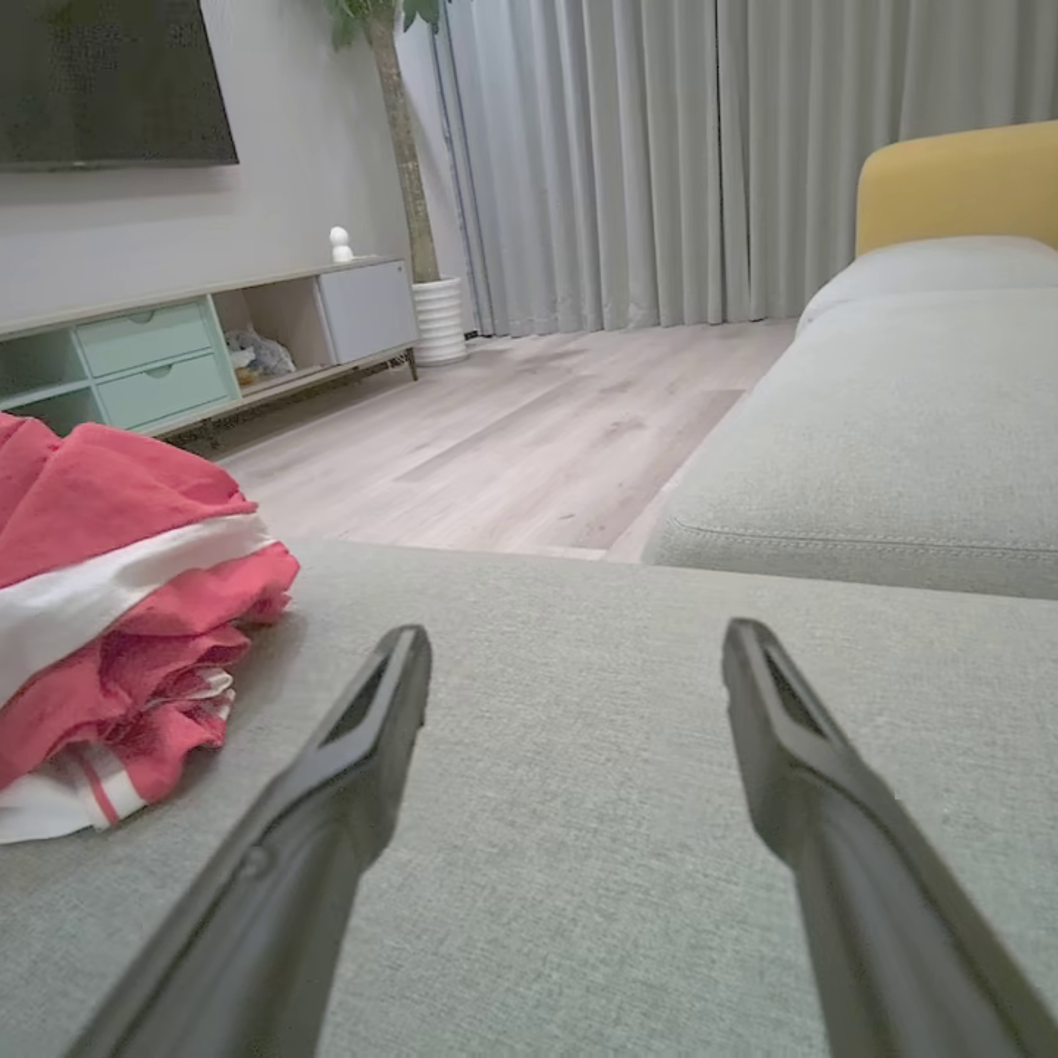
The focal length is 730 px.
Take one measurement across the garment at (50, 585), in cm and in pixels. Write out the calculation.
Actual size ~ 16.3 cm
Endpoints: (35, 421), (74, 832)
Size in pixels = sqrt((74 - 35)**2 + (832 - 421)**2) = 413 px
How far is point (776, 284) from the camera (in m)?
3.377
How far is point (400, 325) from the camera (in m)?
2.955
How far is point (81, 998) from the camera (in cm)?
20.2
